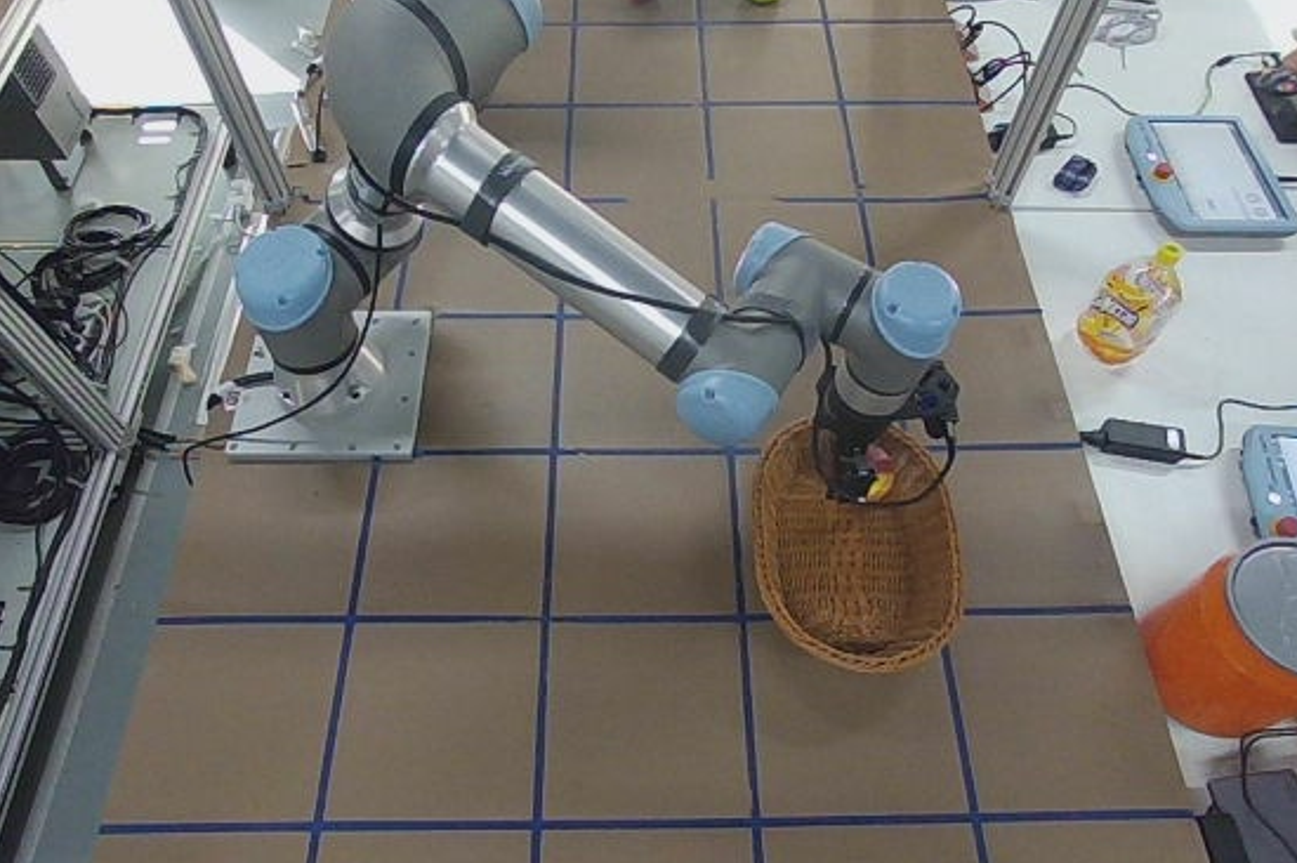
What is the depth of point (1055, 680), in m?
1.01
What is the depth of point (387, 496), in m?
1.15
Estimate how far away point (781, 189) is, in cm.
142.1
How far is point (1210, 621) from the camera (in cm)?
94.8
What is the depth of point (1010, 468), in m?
1.16
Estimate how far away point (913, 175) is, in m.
1.44
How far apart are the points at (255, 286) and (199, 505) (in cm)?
31.3
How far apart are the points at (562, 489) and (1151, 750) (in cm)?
75.7
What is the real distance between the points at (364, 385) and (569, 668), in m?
0.49
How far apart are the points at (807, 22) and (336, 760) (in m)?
1.51
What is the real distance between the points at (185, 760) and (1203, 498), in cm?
135.9
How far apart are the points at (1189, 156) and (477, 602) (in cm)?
144.4
